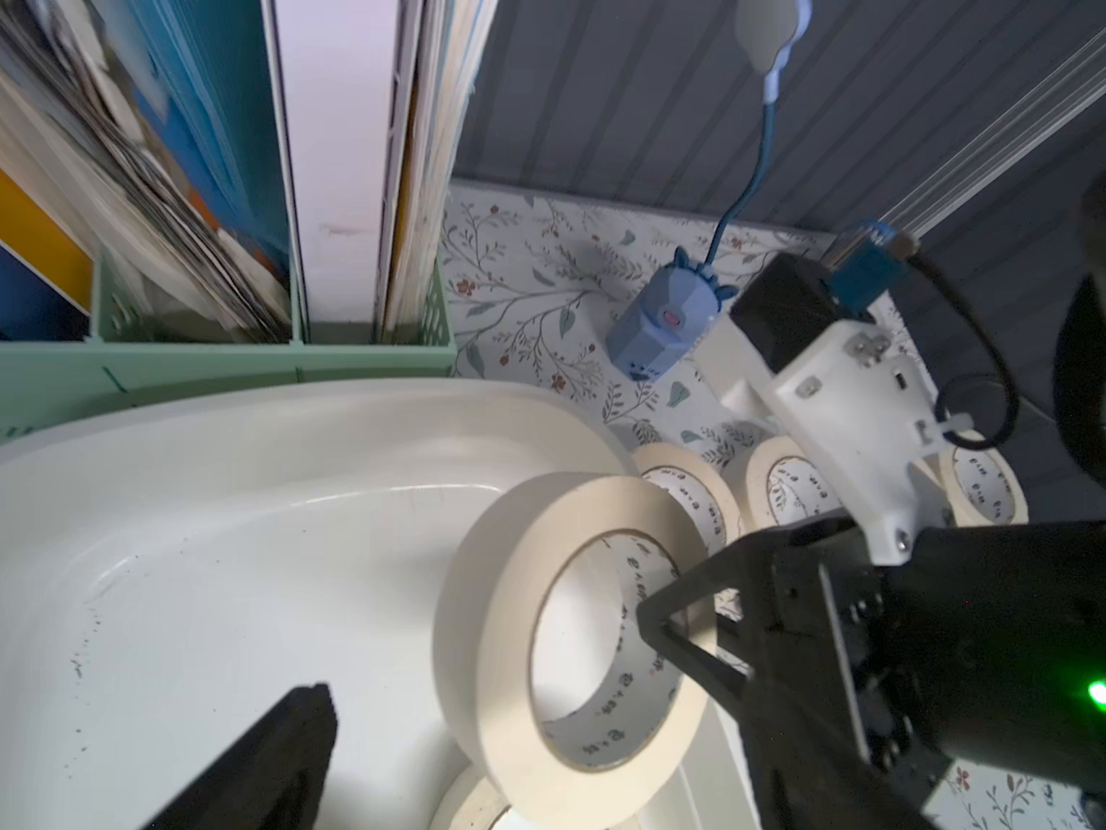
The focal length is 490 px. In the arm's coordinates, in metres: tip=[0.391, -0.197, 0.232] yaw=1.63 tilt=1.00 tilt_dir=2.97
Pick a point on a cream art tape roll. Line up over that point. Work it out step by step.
Cream art tape roll: at (577, 769)
Going straight down, the gripper lands at: (460, 708)
Error right in the image ≈ 0.044 m
Error up in the image ≈ -0.018 m
Image right, in the arm's axes = (cos(yaw), sin(yaw)) = (cos(1.63), sin(1.63)) = (-0.059, 0.998)
Image up, in the arm's axes = (-sin(yaw), cos(yaw)) = (-0.998, -0.059)
Move = error right × image right + error up × image up = 0.044 × (-0.059, 0.998) + (-0.018) × (-0.998, -0.059) = (0.015, 0.045) m
New position = tip + move = (0.391, -0.197) + (0.015, 0.045) = (0.406, -0.152) m
Length of the move = √(0.015² + 0.045²) = 0.047 m
Already lined up (within 0.02 m)? 0.047 ≥ 0.02, so no
